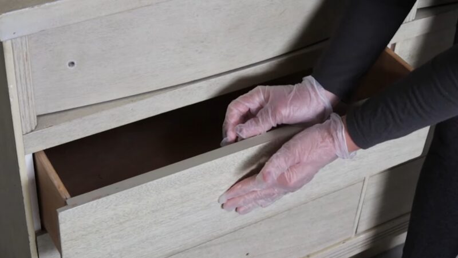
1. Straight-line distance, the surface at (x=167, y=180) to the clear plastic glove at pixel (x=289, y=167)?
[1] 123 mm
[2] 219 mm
[2]
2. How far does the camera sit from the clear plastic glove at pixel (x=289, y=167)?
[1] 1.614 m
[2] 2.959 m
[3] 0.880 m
[1]
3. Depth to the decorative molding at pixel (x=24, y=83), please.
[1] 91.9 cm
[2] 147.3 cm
[2]
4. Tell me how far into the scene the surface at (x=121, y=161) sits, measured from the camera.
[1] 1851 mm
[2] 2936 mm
[1]
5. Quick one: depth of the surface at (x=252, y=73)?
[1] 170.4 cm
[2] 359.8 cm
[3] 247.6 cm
[1]
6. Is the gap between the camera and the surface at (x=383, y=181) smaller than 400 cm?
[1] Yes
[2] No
[1]
